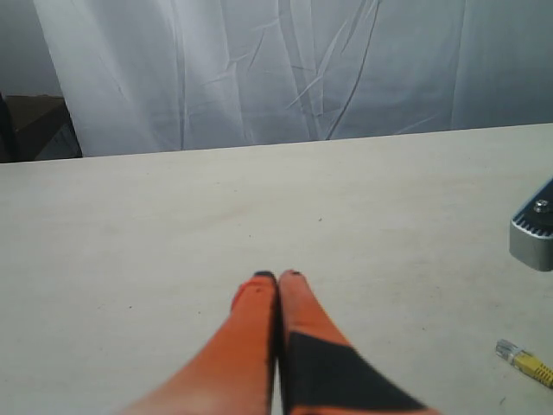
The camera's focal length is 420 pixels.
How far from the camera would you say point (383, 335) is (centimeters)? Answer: 34.9
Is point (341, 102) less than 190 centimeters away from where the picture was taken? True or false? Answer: true
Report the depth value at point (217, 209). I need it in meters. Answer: 0.536
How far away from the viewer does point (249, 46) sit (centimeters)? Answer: 75.8
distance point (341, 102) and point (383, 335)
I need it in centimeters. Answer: 55.2
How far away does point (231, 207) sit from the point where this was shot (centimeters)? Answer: 53.8
